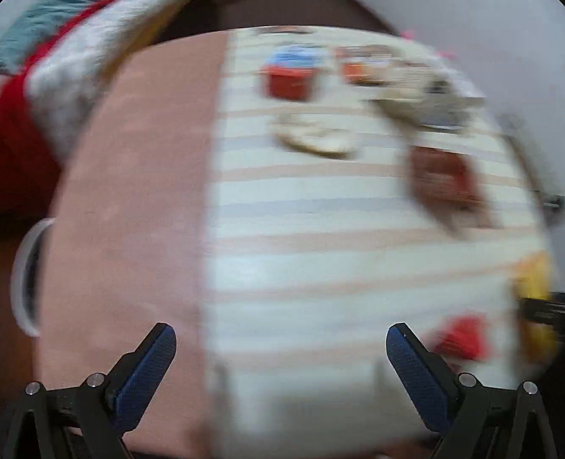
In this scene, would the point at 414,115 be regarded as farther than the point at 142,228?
Yes

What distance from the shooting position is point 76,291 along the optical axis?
18.1 centimetres

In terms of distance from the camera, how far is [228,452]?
13.6cm

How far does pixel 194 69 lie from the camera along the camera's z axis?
30.9cm

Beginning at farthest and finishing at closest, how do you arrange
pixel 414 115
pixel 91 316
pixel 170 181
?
pixel 414 115 > pixel 170 181 > pixel 91 316

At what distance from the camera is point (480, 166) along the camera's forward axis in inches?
9.68

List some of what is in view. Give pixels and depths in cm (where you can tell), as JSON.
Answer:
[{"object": "red-and-blue pack", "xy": [292, 73], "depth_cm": 24.5}, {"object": "pale flat disc", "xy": [312, 133], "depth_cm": 25.1}, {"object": "white ring", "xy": [21, 273]}, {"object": "brown wrapper", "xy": [442, 183], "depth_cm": 18.2}, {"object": "red wrapper", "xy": [464, 336]}]

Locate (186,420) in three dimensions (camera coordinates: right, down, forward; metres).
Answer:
(-0.072, 0.141, 0.145)

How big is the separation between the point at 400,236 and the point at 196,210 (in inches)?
6.94

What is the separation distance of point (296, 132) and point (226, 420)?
26.2 centimetres

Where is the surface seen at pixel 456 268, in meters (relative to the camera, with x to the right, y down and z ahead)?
(0.158, 0.032, 0.194)

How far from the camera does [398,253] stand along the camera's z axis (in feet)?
0.655

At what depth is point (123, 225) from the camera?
8.22 inches

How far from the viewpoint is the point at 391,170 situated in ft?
0.770

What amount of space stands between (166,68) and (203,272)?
333 mm

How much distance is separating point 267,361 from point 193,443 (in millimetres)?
92

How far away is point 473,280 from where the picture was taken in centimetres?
19.0

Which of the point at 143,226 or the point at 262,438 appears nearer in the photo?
the point at 262,438
